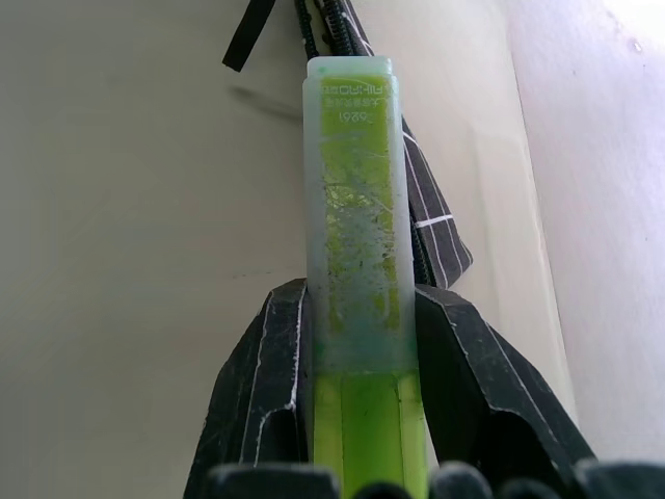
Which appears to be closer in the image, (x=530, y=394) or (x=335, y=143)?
(x=530, y=394)

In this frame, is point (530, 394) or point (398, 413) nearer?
point (530, 394)

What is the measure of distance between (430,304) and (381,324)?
11mm

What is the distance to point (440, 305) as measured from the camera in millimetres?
78

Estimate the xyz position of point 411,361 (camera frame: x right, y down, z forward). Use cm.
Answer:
(1.7, 2.3, 8.4)

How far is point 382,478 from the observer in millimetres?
81

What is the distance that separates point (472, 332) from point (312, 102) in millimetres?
64

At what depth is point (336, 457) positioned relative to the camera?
0.269 ft

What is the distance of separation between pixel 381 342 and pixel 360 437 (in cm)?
1.9

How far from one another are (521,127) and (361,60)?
0.859 feet

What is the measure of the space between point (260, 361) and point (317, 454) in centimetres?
3.1

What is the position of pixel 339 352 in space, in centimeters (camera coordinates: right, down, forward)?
(0.3, 2.1, 8.4)

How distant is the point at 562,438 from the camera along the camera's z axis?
0.183ft

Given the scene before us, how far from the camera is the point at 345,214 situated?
0.090 metres

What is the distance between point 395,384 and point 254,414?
3.6 cm

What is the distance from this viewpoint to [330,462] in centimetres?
8.2

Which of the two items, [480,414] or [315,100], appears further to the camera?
[315,100]

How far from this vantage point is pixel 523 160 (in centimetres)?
30.6

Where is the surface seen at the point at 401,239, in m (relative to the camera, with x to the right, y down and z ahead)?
(0.016, -0.002, 0.089)

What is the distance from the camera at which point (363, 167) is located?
93mm

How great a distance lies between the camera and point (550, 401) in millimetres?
60
